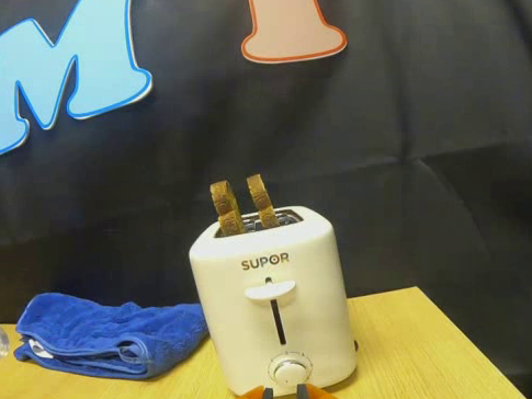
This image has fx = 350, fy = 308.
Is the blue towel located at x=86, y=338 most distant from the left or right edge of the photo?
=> Right
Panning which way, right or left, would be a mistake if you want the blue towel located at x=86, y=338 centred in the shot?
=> Right
